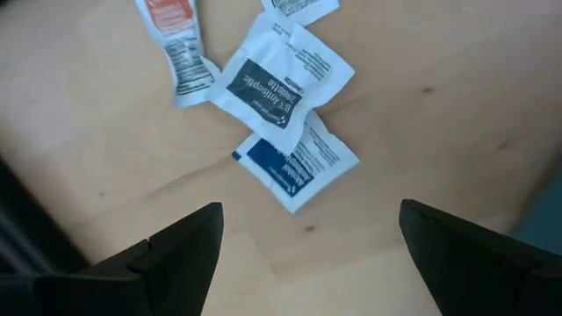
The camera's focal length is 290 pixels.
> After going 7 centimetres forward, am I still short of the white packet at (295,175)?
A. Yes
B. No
B
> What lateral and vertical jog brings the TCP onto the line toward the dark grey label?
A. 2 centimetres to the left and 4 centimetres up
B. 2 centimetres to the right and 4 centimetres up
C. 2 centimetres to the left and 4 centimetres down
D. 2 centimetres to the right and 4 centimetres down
A
